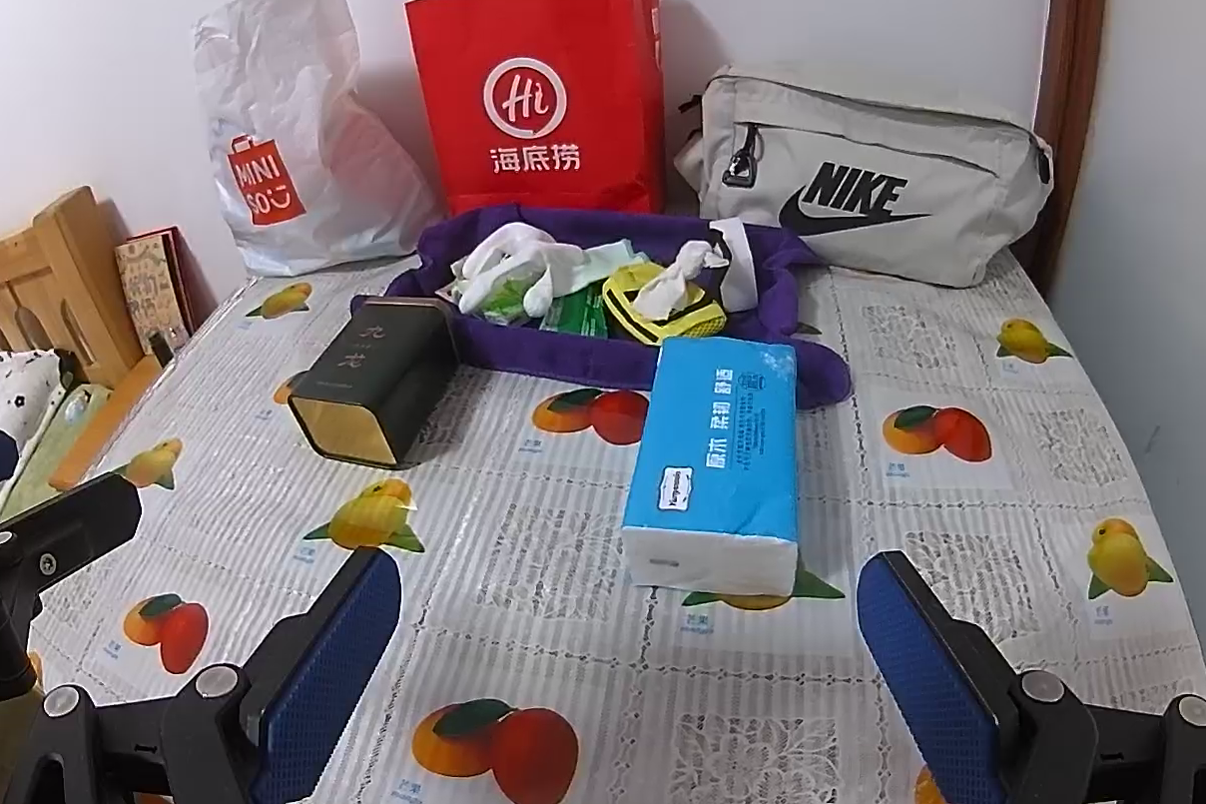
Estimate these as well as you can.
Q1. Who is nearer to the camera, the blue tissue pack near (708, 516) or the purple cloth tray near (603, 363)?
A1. The blue tissue pack sits closer.

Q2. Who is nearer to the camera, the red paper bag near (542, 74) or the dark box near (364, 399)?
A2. The dark box sits closer.

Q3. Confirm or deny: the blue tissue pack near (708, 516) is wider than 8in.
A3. no

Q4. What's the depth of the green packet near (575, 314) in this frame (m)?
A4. Somewhere near 0.496m.

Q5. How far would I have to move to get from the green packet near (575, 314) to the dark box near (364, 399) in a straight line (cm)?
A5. Around 19.0cm.

